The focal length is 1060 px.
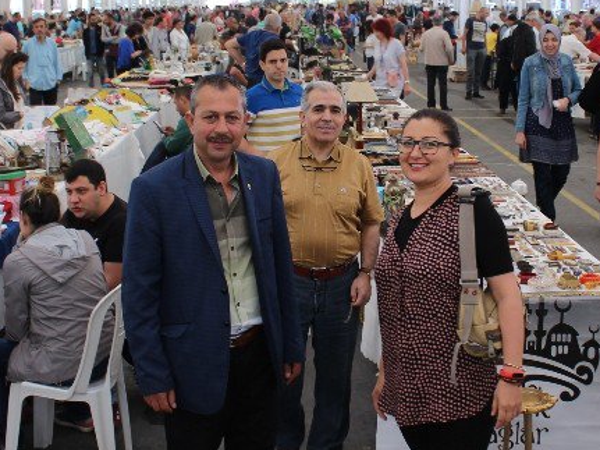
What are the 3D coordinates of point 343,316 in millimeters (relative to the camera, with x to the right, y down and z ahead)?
(179, 376, 4379)

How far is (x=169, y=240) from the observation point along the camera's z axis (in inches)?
128

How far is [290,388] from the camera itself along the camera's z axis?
4599mm

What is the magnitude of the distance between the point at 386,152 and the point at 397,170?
87 cm

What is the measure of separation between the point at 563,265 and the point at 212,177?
205 centimetres

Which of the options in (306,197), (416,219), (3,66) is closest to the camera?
(416,219)

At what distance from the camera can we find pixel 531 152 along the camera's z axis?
788 centimetres

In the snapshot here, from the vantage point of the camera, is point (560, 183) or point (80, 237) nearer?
point (80, 237)

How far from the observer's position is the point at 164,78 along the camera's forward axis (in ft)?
49.6

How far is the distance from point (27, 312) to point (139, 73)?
11736 millimetres

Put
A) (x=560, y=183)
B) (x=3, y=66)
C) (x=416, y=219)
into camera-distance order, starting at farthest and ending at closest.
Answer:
(x=3, y=66) > (x=560, y=183) > (x=416, y=219)

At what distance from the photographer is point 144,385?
328cm

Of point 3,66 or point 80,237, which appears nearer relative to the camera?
point 80,237

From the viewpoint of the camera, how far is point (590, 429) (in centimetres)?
425

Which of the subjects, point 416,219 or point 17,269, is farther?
point 17,269

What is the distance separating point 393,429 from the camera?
13.6 ft

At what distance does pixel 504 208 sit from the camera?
601 cm

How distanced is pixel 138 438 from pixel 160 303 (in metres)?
2.09

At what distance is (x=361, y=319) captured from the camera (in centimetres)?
585

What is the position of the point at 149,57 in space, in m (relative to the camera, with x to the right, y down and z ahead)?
(-2.65, -2.95, 18.60)

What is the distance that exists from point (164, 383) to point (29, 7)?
38620 mm

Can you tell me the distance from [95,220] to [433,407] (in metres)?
2.70

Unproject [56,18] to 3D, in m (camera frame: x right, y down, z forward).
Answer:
(-7.70, -6.53, 33.42)
